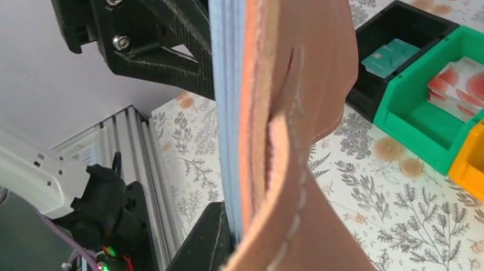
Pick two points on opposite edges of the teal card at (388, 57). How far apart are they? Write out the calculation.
True span ≈ 8.3 cm
Endpoints: (369, 72), (408, 43)
Span in pixels = √((408 - 369)² + (72 - 43)²) = 49 px
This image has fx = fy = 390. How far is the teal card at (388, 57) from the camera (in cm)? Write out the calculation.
Depth = focal length · true span / span in pixels = 390 · 8.3 / 49 = 66.1 cm
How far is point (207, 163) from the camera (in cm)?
64.7
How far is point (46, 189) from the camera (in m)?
0.451
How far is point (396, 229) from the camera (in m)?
0.466
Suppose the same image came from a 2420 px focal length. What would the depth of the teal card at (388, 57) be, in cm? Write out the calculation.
Depth = focal length · true span / span in pixels = 2420 · 8.3 / 49 = 409.9 cm
